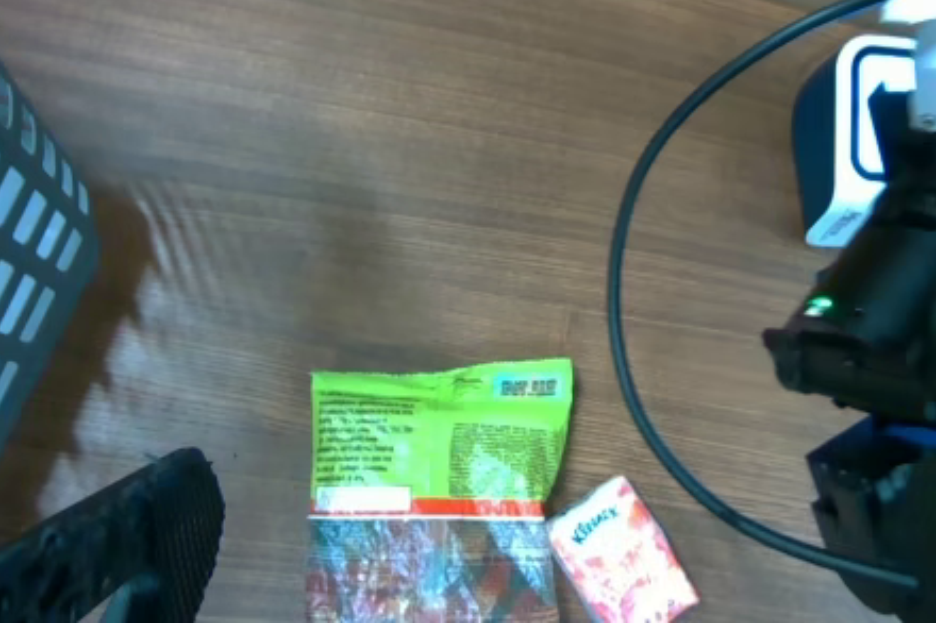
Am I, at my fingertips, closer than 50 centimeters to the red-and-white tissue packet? yes
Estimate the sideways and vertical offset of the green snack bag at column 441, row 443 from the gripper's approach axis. 6.4 centimeters left, 18.2 centimeters down
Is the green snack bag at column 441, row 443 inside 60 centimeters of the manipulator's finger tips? yes
